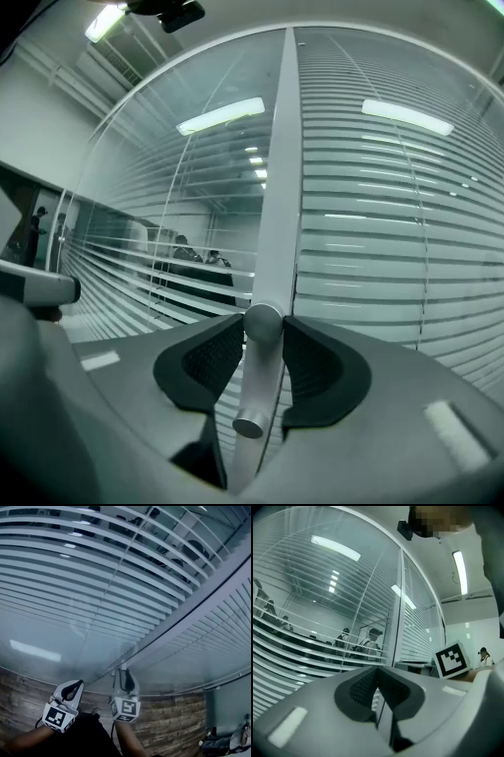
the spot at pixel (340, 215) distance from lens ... 0.125 m
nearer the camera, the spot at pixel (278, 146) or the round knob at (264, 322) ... the round knob at (264, 322)
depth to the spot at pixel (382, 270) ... 0.106 m
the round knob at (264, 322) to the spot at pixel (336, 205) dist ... 0.127 m
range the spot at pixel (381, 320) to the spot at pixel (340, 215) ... 0.109 m
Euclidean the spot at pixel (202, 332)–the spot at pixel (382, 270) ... 0.152 m
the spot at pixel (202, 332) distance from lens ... 0.077 m
